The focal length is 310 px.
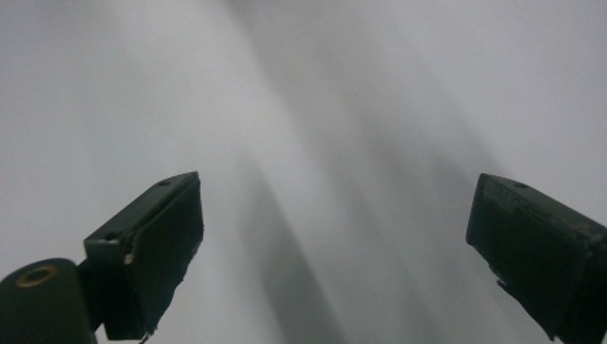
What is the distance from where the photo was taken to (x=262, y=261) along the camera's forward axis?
135 mm

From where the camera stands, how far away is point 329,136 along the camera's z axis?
150 mm

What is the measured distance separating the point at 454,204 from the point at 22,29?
243 millimetres

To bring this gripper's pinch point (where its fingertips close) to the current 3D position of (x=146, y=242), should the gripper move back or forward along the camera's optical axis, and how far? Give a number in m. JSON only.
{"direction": "back", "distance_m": 0.047}

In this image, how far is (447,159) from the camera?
0.477 ft

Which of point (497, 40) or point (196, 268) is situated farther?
point (497, 40)

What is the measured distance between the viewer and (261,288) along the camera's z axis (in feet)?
0.432

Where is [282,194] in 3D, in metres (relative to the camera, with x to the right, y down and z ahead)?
(-0.009, 0.010, 0.143)

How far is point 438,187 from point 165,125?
0.134 m

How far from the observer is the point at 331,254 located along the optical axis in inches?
5.31

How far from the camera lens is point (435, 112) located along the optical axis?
15.2cm

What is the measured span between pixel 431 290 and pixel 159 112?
0.494 feet

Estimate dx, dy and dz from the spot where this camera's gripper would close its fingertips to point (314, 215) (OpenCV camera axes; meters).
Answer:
(-0.004, 0.013, 0.027)

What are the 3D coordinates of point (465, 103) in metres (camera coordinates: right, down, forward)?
(0.081, -0.033, 0.153)

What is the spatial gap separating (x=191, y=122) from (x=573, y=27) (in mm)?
205

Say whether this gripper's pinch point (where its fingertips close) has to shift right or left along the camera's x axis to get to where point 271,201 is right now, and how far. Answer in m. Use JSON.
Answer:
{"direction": "left", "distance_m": 0.023}

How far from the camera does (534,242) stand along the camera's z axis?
0.228 ft

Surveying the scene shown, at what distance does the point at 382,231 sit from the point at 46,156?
0.164m

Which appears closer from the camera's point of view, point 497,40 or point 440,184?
point 440,184

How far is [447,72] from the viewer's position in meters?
0.158

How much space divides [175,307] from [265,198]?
0.059 meters

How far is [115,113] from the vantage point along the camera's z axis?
15.5 cm

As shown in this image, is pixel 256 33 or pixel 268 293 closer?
pixel 268 293

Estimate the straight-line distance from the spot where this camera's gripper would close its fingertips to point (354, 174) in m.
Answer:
0.036

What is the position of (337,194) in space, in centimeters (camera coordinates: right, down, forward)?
(1.6, 1.0, 14.2)
